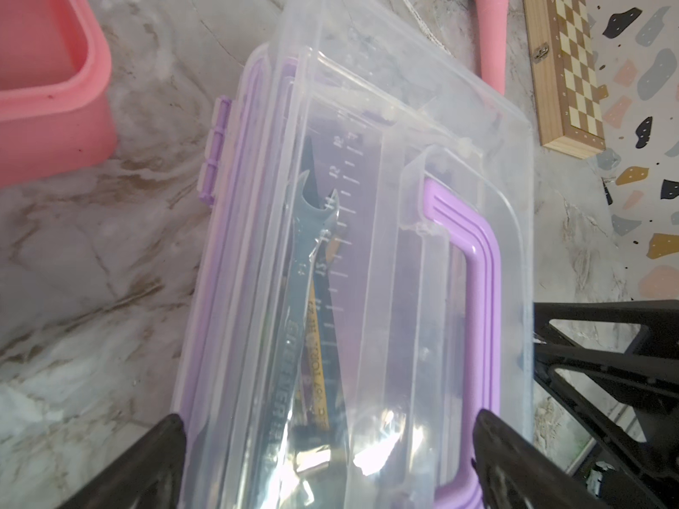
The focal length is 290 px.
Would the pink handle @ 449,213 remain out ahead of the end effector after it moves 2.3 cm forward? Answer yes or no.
Yes.

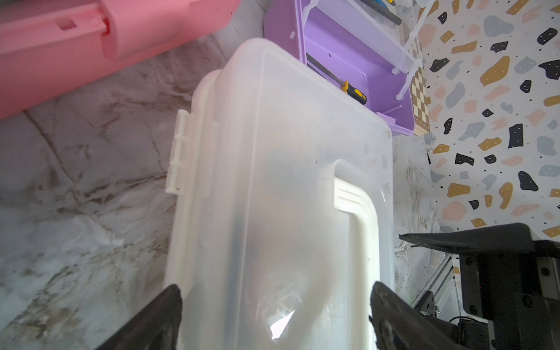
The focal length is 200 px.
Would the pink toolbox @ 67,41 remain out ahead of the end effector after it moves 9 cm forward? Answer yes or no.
No.

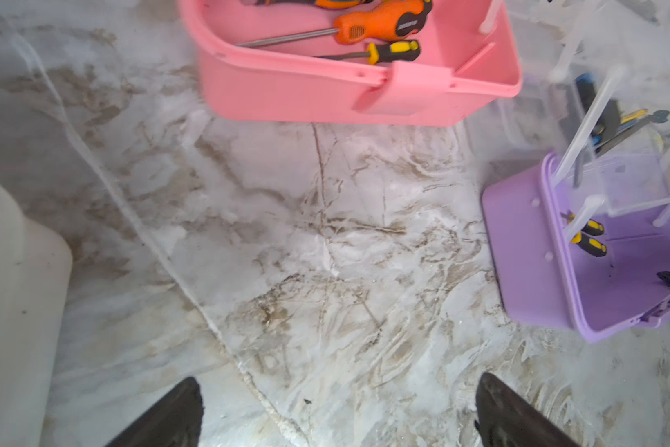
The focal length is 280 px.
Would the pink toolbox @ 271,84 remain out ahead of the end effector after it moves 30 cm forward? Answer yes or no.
No.

